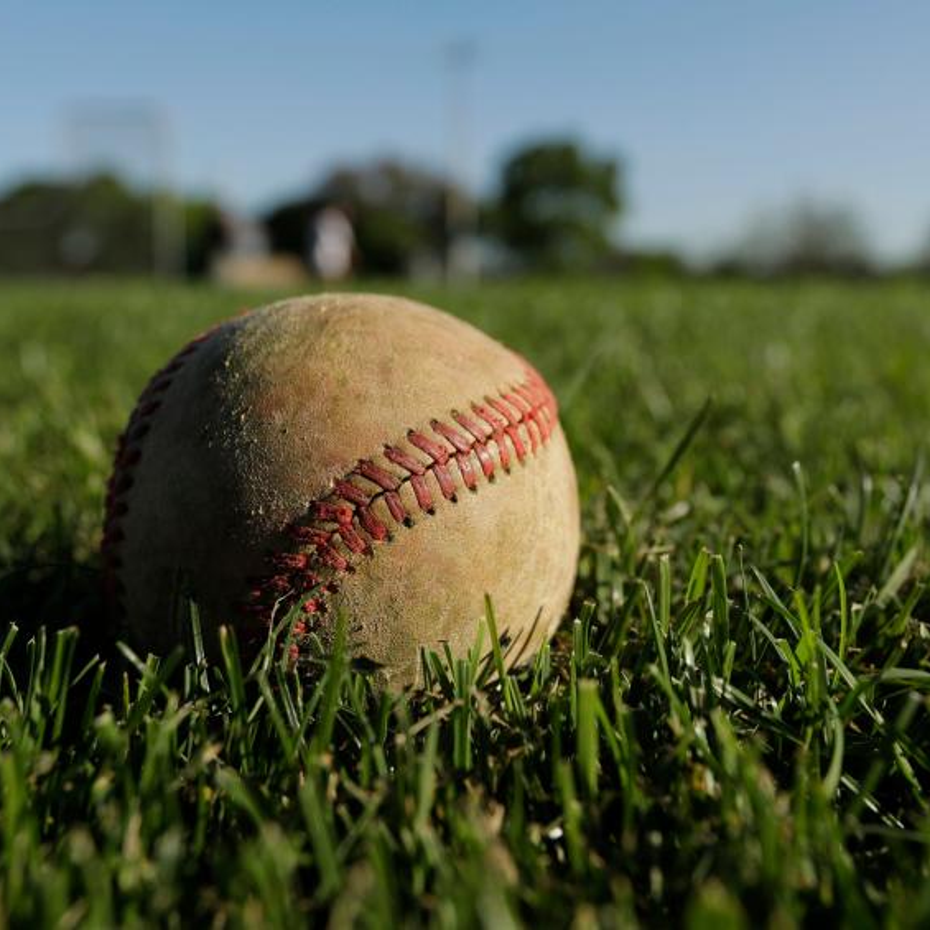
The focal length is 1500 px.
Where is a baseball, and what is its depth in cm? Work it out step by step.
Position in the image: (343, 486)
Opposite edges: (109, 483), (576, 489)
Span in pixels = sqrt((576 - 109)**2 + (489 - 483)**2) = 467 px
Actual span ~ 7.4 cm
Distance = focal length * actual span / span in pixels = 1500 * 7.4 / 467 = 23.8 cm
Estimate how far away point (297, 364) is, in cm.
23.9
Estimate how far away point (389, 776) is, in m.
0.232
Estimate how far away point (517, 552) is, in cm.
23.9
